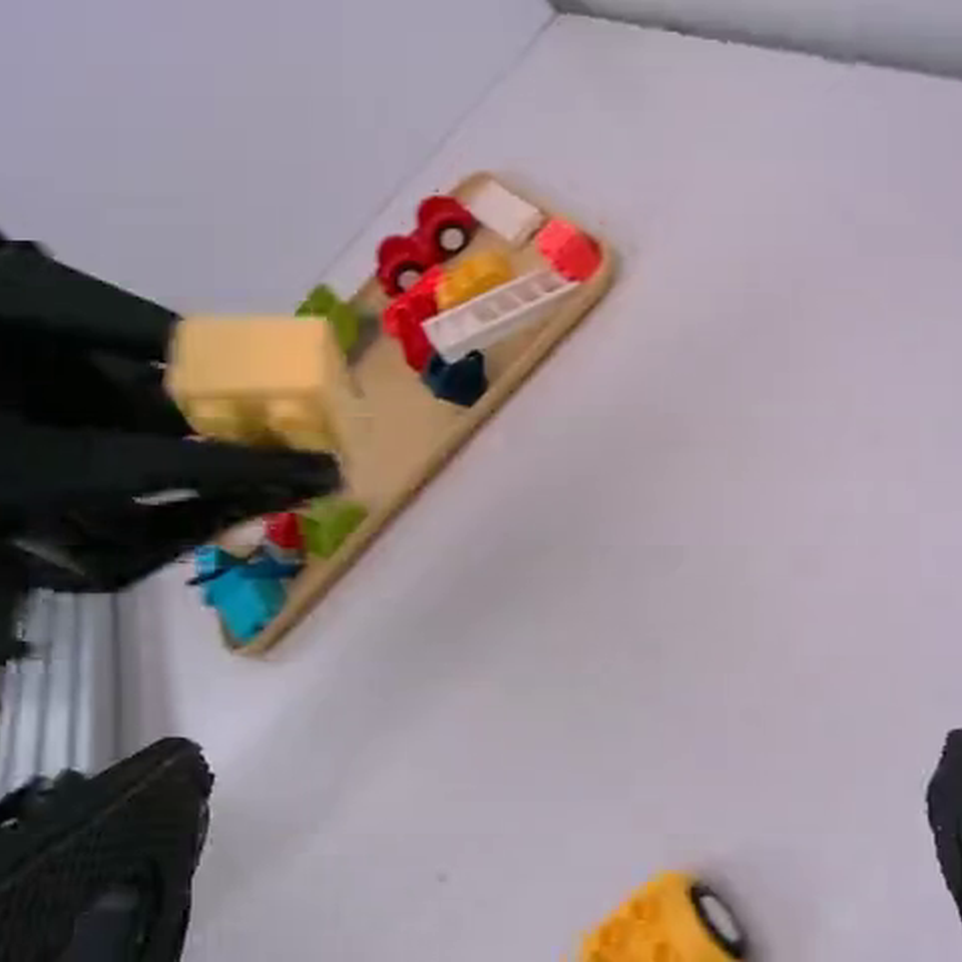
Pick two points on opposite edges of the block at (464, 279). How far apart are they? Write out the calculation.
Actual span ≈ 6.0 cm
Opposite edges: (435, 293), (508, 259)
Span in the image = √((508 - 435)² + (293 - 259)²) = 81 px
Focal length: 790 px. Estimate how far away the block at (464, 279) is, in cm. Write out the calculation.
Depth = focal length · actual span / span in the image = 790 · 6.0 / 81 = 58.5 cm
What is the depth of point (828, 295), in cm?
39.5
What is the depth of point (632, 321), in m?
0.476
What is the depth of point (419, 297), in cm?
60.6
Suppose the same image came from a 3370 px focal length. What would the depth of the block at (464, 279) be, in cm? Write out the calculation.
Depth = focal length · actual span / span in the image = 3370 · 6.0 / 81 = 249.6 cm
